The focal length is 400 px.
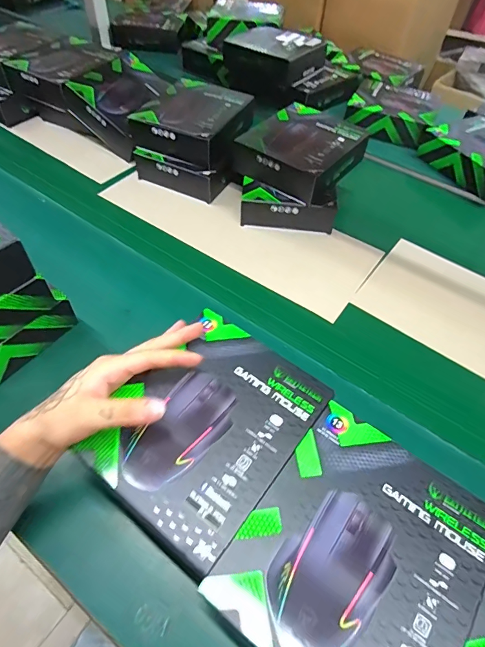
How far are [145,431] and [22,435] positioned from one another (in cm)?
9.9

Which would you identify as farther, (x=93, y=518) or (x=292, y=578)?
(x=93, y=518)

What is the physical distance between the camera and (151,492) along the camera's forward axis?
1.004ft

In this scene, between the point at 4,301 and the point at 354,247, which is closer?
the point at 4,301

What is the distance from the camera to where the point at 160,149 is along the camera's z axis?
2.237 ft

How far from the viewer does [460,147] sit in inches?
28.60

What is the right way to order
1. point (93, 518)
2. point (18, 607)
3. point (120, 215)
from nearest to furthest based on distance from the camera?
point (93, 518), point (120, 215), point (18, 607)

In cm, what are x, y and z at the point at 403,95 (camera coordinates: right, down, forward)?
(35.2, -49.9, 86.6)

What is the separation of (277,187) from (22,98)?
0.579 m

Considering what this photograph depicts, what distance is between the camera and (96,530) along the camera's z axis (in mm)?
384

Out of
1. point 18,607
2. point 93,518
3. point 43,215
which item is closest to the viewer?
point 93,518

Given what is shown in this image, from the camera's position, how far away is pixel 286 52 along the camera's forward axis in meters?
0.856

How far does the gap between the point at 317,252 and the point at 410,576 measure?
47.2 centimetres

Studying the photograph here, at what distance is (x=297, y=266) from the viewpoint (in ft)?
2.084

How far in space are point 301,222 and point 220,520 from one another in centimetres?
48.8

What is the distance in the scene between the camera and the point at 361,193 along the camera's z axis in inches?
35.00

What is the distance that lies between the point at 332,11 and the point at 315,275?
1.380 metres

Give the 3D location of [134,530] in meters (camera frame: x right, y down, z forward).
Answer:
(-0.106, 0.204, 0.389)

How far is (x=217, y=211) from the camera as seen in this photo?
703mm

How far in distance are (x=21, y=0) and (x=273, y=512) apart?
5.223 feet

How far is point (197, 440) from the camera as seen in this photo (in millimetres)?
332

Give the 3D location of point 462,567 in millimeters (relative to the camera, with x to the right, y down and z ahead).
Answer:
(158, 174, 283)

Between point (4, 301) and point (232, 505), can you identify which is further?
point (4, 301)
